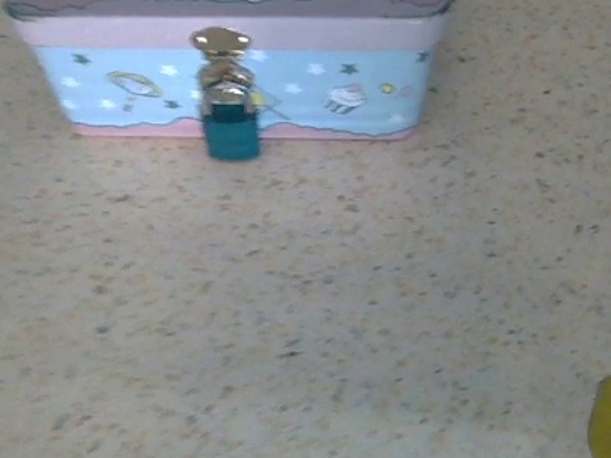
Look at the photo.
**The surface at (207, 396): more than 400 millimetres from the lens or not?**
no

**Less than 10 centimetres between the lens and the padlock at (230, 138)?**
no

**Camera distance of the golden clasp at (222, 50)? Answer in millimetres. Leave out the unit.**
232

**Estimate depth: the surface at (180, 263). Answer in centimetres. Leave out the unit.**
25.4

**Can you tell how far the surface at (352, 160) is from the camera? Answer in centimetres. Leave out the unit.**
28.0

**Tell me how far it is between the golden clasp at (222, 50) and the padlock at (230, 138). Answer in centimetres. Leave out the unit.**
4.5

